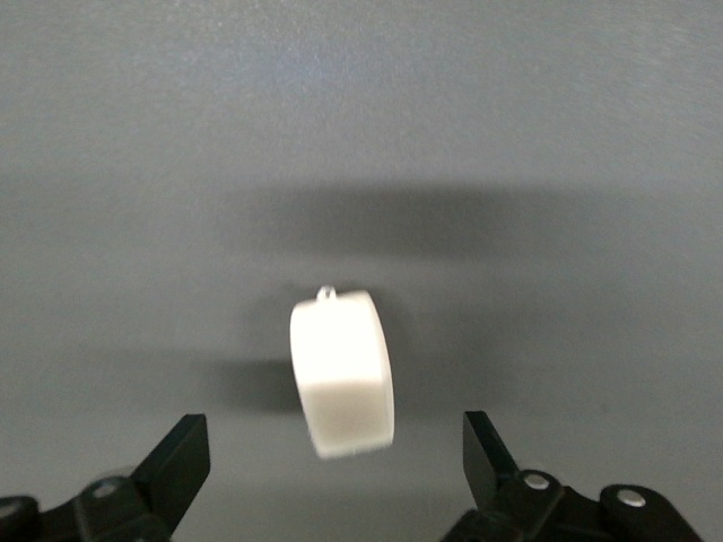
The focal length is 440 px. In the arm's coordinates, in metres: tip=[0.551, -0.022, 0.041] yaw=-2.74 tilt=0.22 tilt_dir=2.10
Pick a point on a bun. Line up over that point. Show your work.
Bun: at (341, 373)
Where the gripper would land: (337, 431)
Offset right in the image ≈ 0.003 m
Offset up in the image ≈ 0.024 m
Image right, in the arm's axes = (cos(yaw), sin(yaw)) = (cos(-2.74), sin(-2.74)) = (-0.920, -0.391)
Image up, in the arm's axes = (-sin(yaw), cos(yaw)) = (0.391, -0.920)
Move = offset right × image right + offset up × image up = 0.003 × (-0.920, -0.391) + 0.024 × (0.391, -0.920) = (0.007, -0.023) m
Goal = tip + move = (0.551, -0.022) + (0.007, -0.023) = (0.558, -0.045) m
Distance to move = √(0.007² + (-0.023)²) = 0.024 m
Lined up to begin with (within 0.02 m)? 0.024 ≥ 0.02, so no
